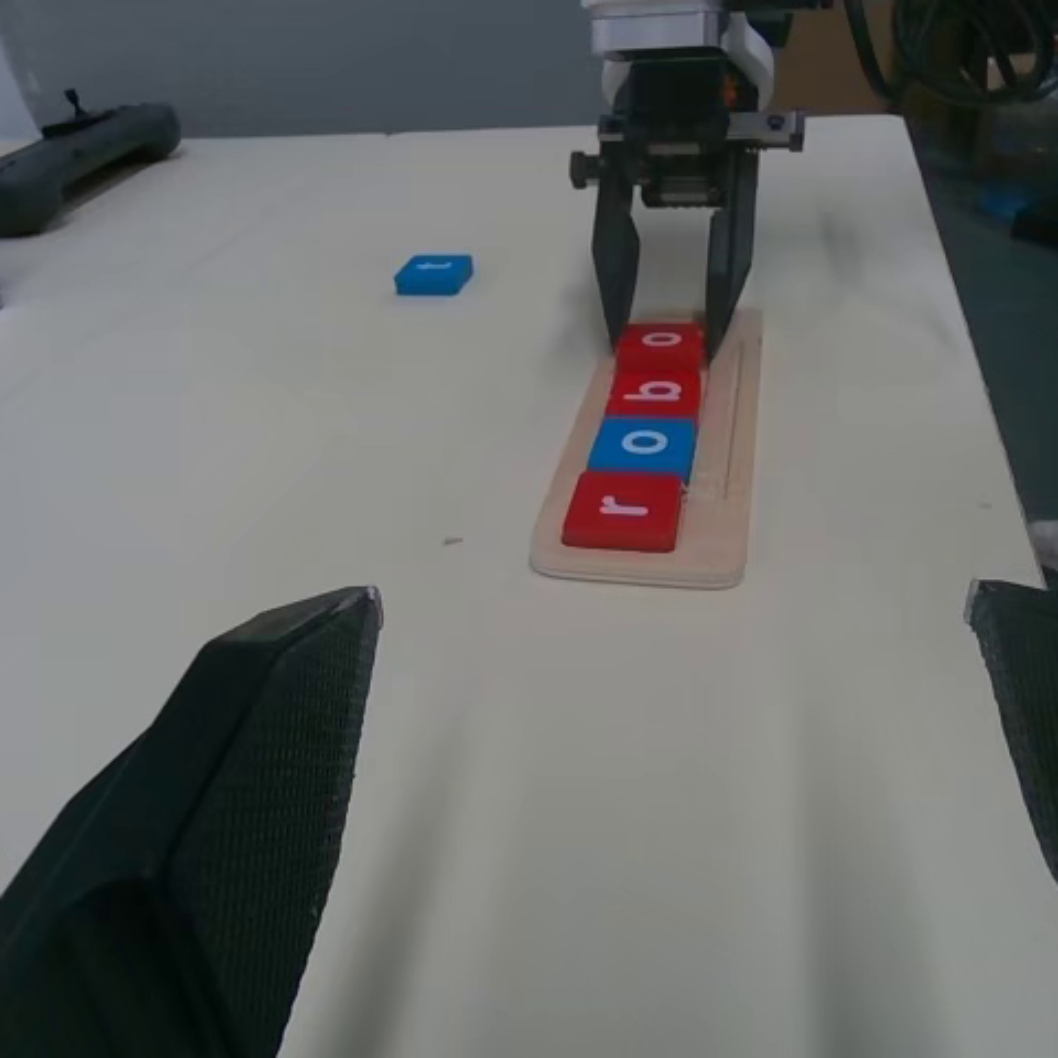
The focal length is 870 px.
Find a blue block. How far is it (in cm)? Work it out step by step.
Location: (433, 272)
Endpoints: (395, 275), (472, 275)
Size in pixels = 472 - 395 = 77 px
True size ≈ 3.8 cm
Depth = focal length * true size / size in pixels = 870 * 3.8 / 77 = 42.9 cm
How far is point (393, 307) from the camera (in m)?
0.415
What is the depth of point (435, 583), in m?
0.252
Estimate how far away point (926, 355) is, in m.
0.339
